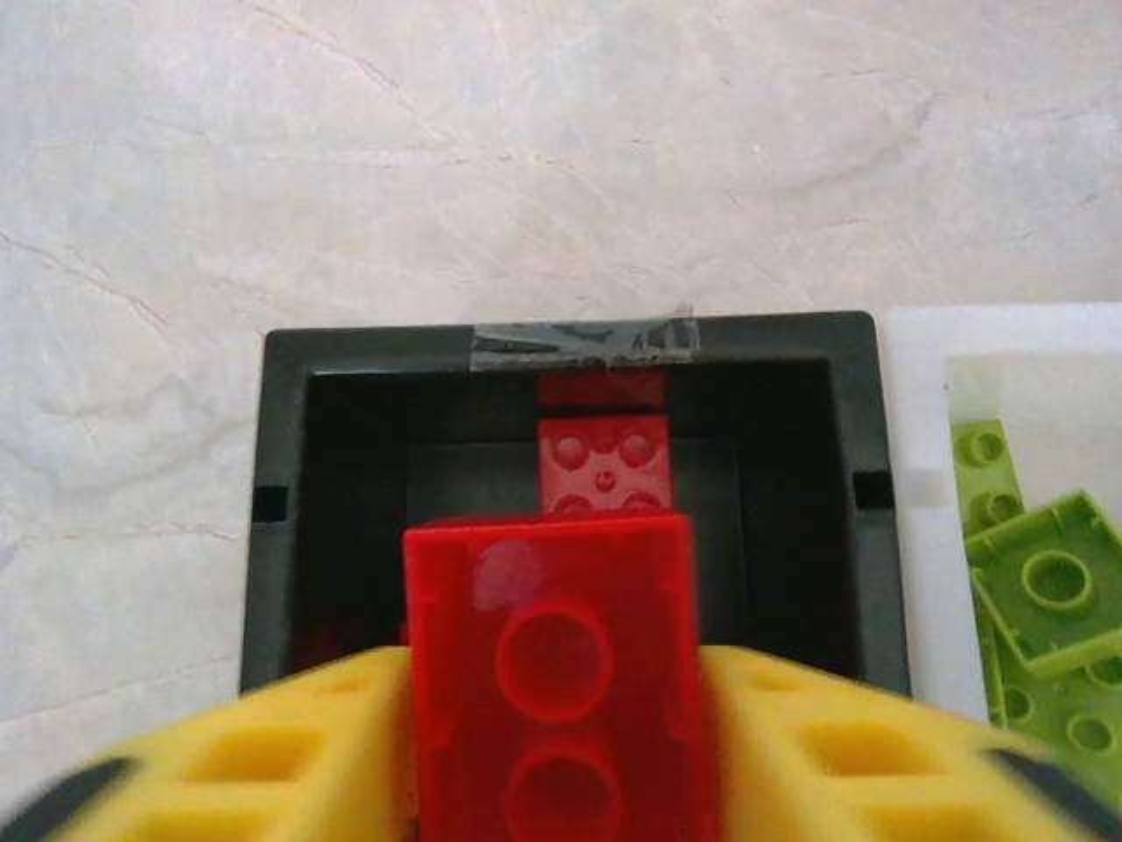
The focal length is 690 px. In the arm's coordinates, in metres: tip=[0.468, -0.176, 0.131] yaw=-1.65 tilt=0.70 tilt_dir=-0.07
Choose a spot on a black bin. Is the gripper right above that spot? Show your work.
Black bin: pixel (281, 528)
Where the gripper would land: (556, 683)
Error right in the picture ≈ -0.051 m
Error up in the picture ≈ 0.024 m
Picture right, in the arm's axes = (cos(yaw), sin(yaw)) = (cos(-1.65), sin(-1.65)) = (-0.079, -0.997)
Picture up, in the arm's axes = (-sin(yaw), cos(yaw)) = (0.997, -0.079)
Move = error right · picture right + error up · picture up = -0.051 · (-0.079, -0.997) + 0.024 · (0.997, -0.079) = (0.028, 0.049) m
Target = tip + move = (0.468, -0.176) + (0.028, 0.049) = (0.496, -0.127) m
Length of the move = √(0.028² + 0.049²) = 0.056 m
Lined up (within 0.02 m)? 0.056 ≥ 0.02, so no
